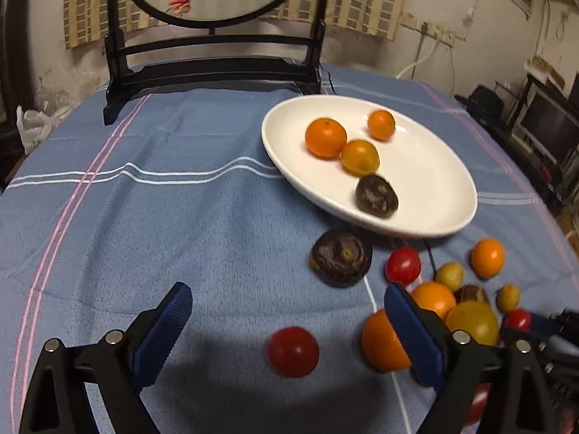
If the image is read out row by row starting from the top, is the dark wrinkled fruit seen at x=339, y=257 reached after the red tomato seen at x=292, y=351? no
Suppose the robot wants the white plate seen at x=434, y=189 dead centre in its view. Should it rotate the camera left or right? right
